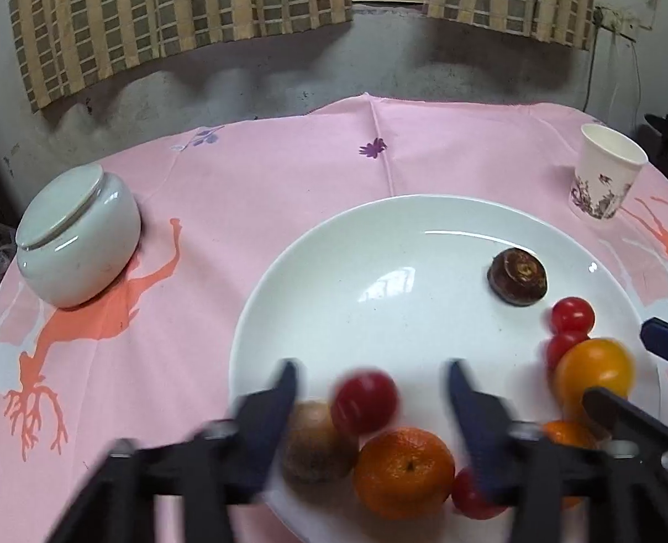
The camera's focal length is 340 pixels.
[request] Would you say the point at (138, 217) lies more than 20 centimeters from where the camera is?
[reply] yes
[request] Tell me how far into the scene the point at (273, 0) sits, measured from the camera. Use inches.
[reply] It's about 21.2 inches away.
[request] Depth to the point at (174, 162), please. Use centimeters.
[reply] Roughly 36.5 centimeters.
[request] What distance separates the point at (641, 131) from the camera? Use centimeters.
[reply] Around 77.8 centimeters.
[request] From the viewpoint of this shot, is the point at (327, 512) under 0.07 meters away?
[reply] no
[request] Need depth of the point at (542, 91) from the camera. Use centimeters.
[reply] 76.1 centimeters from the camera.
